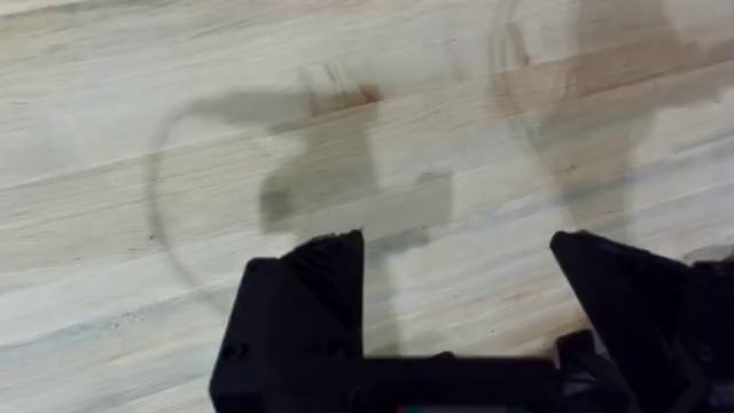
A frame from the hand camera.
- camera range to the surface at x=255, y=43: 389 mm
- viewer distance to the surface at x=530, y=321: 493 mm
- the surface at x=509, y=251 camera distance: 473 mm
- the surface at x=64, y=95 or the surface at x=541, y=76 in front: the surface at x=64, y=95
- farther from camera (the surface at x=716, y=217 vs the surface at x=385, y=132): the surface at x=716, y=217
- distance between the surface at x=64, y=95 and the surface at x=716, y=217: 726 mm
